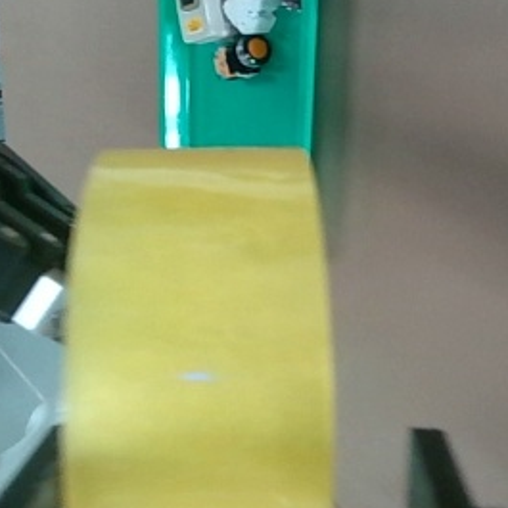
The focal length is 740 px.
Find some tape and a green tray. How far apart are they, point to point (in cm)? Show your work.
Tape: at (198, 370), depth ≈ 12.8 cm
Green tray: at (267, 110), depth ≈ 80.0 cm
Difference across the image ≈ 12.0 cm
Depth difference = 80.0 - 12.8 = 67.2 cm
Straight-line distance = √(difference across the image² + depth difference²) = √(12.0² + 67.2²) = 68.3 cm
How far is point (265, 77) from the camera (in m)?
0.79
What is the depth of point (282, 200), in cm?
14.7
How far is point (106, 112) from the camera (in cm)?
109.6
